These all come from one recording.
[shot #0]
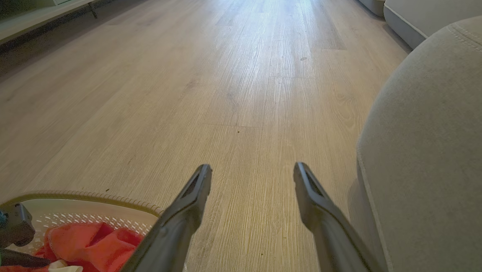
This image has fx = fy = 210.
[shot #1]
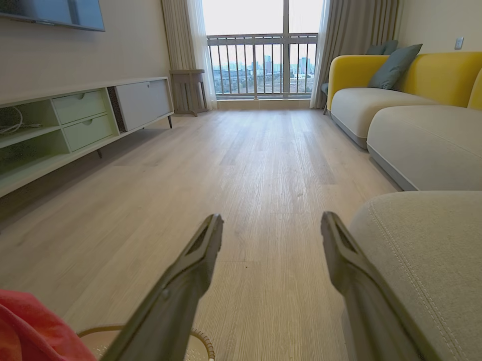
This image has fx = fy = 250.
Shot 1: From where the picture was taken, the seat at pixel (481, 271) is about 26 cm away.
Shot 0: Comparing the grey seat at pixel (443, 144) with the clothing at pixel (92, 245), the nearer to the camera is the grey seat.
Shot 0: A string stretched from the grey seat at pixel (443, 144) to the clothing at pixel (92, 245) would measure 45 cm.
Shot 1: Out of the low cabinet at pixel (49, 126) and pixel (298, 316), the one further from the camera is the low cabinet at pixel (49, 126).
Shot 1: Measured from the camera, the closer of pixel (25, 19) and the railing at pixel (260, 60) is pixel (25, 19).
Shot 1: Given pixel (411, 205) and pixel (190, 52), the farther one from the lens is pixel (190, 52).
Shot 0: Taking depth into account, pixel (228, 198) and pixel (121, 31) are 138 cm apart.
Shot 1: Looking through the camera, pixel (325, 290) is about 69 cm away.
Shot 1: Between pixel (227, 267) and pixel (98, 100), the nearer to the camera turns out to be pixel (227, 267).
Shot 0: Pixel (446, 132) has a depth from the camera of 18 cm.
